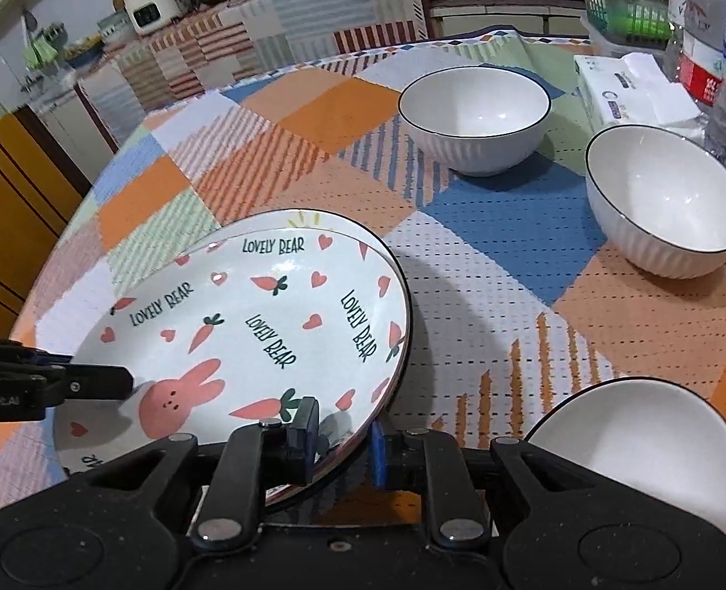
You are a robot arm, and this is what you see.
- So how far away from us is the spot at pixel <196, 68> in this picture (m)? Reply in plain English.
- Around 1.200 metres.
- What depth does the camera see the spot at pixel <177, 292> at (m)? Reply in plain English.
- Somewhere near 0.240 metres.
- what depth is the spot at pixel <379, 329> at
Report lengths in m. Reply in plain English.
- About 0.184 metres from the camera.
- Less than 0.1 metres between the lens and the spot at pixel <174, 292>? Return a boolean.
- false
